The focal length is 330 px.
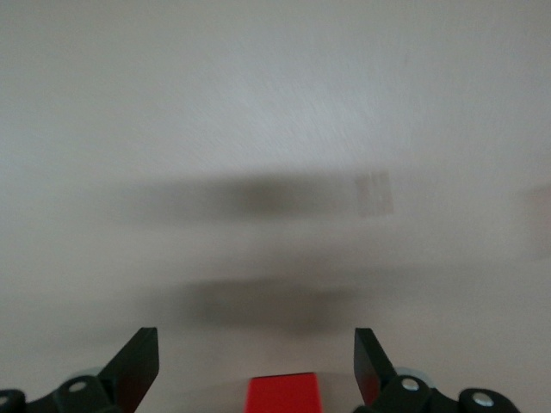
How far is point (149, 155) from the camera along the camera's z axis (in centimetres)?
21.9

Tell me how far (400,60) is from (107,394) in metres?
0.23

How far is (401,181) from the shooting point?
0.22m

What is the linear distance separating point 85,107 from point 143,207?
2.90 inches

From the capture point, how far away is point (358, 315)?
9.32 inches

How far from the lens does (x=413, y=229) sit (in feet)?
0.74

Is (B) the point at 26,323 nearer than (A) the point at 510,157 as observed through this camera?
No

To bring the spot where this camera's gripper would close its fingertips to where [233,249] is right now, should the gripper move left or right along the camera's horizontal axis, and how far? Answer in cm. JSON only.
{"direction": "left", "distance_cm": 2.0}

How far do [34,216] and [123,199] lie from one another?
64mm

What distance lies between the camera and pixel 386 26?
0.21 m

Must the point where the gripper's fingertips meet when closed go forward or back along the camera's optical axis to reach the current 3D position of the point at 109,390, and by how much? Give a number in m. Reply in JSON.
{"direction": "back", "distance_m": 0.054}

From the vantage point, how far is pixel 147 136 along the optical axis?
0.713 feet

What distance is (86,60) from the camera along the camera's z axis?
0.21 m

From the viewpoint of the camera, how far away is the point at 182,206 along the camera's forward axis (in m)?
0.23

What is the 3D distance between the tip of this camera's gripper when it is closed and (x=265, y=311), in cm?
7.3

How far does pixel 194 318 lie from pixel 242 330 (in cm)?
3.5

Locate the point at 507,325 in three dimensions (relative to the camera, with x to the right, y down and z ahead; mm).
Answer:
(165, 83, 238)

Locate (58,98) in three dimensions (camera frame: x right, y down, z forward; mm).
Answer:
(-142, -72, 214)

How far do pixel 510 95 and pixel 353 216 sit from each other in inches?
4.96

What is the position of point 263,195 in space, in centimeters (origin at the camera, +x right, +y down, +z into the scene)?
(-1.0, -1.0, 22.3)

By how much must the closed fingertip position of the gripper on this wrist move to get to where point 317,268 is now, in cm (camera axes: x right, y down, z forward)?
(3.7, -2.2, 6.7)

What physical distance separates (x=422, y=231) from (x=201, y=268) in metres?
0.15

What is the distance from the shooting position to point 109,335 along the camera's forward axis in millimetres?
240

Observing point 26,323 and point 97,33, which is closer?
point 97,33
